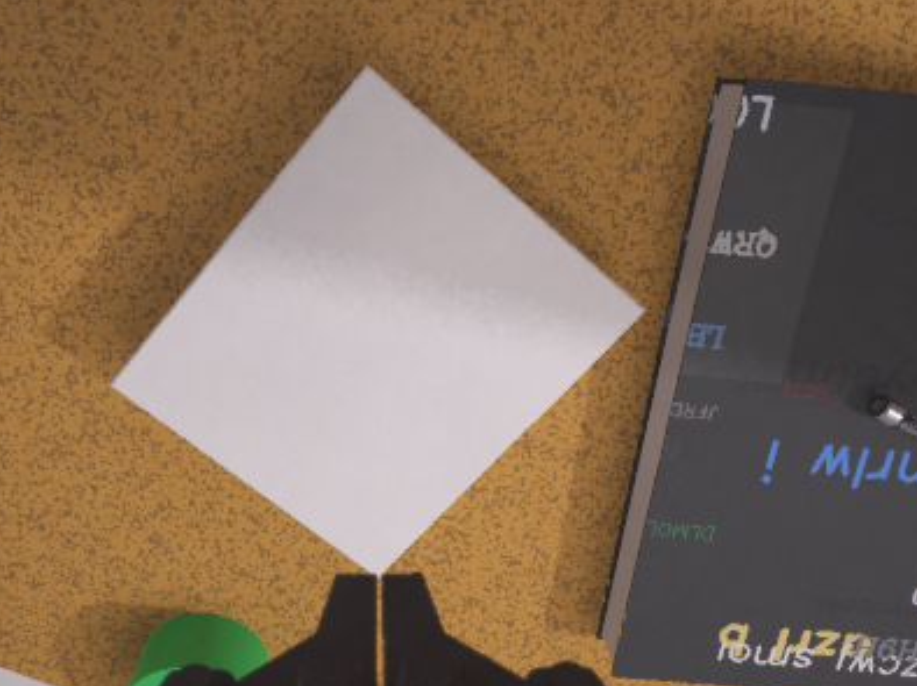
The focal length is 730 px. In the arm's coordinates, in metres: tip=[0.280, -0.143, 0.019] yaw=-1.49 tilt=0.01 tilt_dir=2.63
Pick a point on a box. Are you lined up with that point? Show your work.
Box: pixel (375, 329)
Where the gripper would land: (378, 345)
Gap right in the picture ≈ -0.001 m
Gap up in the picture ≈ 0.004 m
Picture right, in the arm's axes = (cos(yaw), sin(yaw)) = (cos(-1.49), sin(-1.49)) = (0.081, -0.997)
Picture up, in the arm's axes = (-sin(yaw), cos(yaw)) = (0.997, 0.081)
Move = gap right * picture right + gap up * picture up = -0.001 * (0.081, -0.997) + 0.004 * (0.997, 0.081) = (0.004, 0.001) m
Target = tip + move = (0.280, -0.143) + (0.004, 0.001) = (0.284, -0.142) m
Length of the move = sqrt(0.004^2 + 0.001^2) = 0.004 m
Lined up (within 0.02 m)? 0.004 < 0.02, so yes
